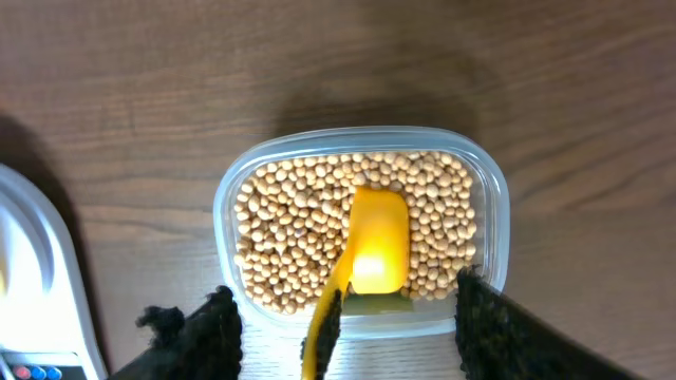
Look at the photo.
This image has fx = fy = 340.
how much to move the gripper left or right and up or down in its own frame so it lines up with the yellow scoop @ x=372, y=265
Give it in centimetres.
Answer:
1.9 cm to the right; 4.1 cm down
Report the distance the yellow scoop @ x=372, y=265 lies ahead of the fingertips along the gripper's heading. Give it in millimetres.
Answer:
76 mm
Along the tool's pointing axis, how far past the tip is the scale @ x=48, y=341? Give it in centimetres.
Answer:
12.7 cm
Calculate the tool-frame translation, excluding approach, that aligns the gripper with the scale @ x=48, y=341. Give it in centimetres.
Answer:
23.6 cm to the left; 15.9 cm down
